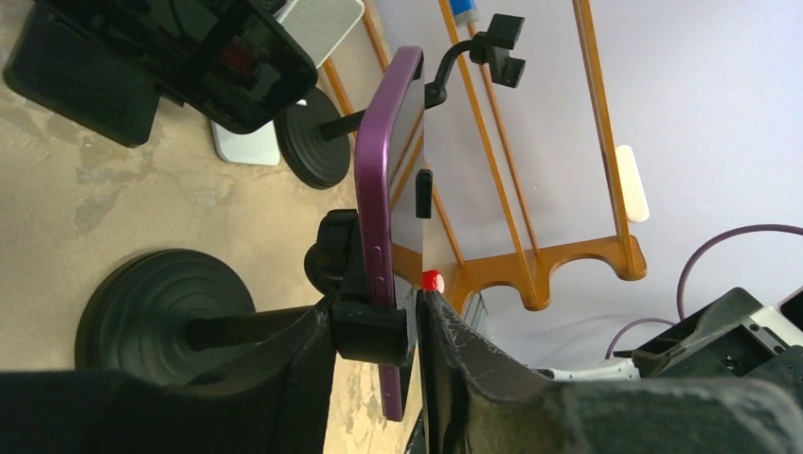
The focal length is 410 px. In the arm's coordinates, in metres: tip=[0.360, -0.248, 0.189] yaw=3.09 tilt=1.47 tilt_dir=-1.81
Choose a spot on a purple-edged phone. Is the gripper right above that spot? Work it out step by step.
Purple-edged phone: at (388, 155)
Spot straight below the gripper: (386, 299)
Gap right in the picture ≈ -0.059 m
Gap up in the picture ≈ 0.009 m
Picture right, in the arm's axes = (cos(yaw), sin(yaw)) = (cos(3.09), sin(3.09)) = (-0.999, 0.052)
Picture up, in the arm's axes = (-sin(yaw), cos(yaw)) = (-0.052, -0.999)
Move = gap right × picture right + gap up × picture up = -0.059 × (-0.999, 0.052) + 0.009 × (-0.052, -0.999) = (0.058, -0.012) m
Target = tip + move = (0.360, -0.248) + (0.058, -0.012) = (0.418, -0.260) m
Length of the move = √(0.058² + (-0.012)²) = 0.059 m
Lined up (within 0.02 m)? 0.059 ≥ 0.02, so no
